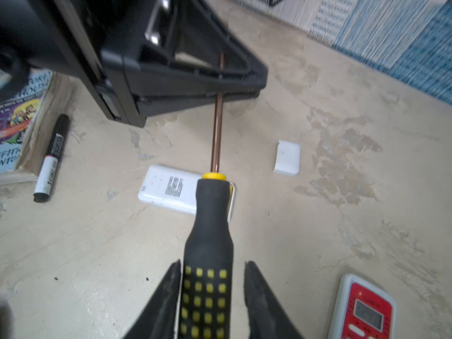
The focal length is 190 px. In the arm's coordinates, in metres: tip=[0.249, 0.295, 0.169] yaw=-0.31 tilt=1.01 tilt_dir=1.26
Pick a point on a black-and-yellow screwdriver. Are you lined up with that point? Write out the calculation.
Black-and-yellow screwdriver: pixel (211, 223)
Going straight down, the gripper lands at: (211, 276)
Offset right in the picture: about 0.000 m
Offset up in the picture: about 0.020 m
Picture right, in the arm's axes = (cos(yaw), sin(yaw)) = (cos(-0.31), sin(-0.31)) = (0.952, -0.305)
Picture up, in the arm's axes = (-sin(yaw), cos(yaw)) = (0.305, 0.952)
Move = offset right * picture right + offset up * picture up = 0.000 * (0.952, -0.305) + 0.020 * (0.305, 0.952) = (0.006, 0.019) m
New position = tip + move = (0.249, 0.295) + (0.006, 0.019) = (0.255, 0.314) m
Distance to move = sqrt(0.006^2 + 0.019^2) = 0.01992 m
Lined up (within 0.02 m)? 0.01992 < 0.02, so yes
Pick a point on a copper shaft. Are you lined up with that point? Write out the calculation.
Copper shaft: pixel (216, 135)
Going straight down, the gripper lands at: (211, 276)
Offset right in the picture: about 0.003 m
Offset up in the picture: about 0.069 m
Picture right, in the arm's axes = (cos(yaw), sin(yaw)) = (cos(-0.31), sin(-0.31)) = (0.952, -0.305)
Picture up, in the arm's axes = (-sin(yaw), cos(yaw)) = (0.305, 0.952)
Move = offset right * picture right + offset up * picture up = 0.003 * (0.952, -0.305) + 0.069 * (0.305, 0.952) = (0.024, 0.065) m
New position = tip + move = (0.249, 0.295) + (0.024, 0.065) = (0.273, 0.360) m
Distance to move = sqrt(0.024^2 + 0.065^2) = 0.069 m
Lined up (within 0.02 m)? 0.069 >= 0.02, so no
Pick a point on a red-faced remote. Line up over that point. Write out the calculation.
Red-faced remote: pixel (365, 311)
Going straight down, the gripper lands at: (211, 276)
Offset right in the picture: about 0.163 m
Offset up in the picture: about -0.024 m
Picture right, in the arm's axes = (cos(yaw), sin(yaw)) = (cos(-0.31), sin(-0.31)) = (0.952, -0.305)
Picture up, in the arm's axes = (-sin(yaw), cos(yaw)) = (0.305, 0.952)
Move = offset right * picture right + offset up * picture up = 0.163 * (0.952, -0.305) + (-0.024) * (0.305, 0.952) = (0.148, -0.073) m
New position = tip + move = (0.249, 0.295) + (0.148, -0.073) = (0.397, 0.222) m
Distance to move = sqrt(0.148^2 + (-0.073)^2) = 0.165 m
Lined up before moving (within 0.02 m)? 0.165 >= 0.02, so no
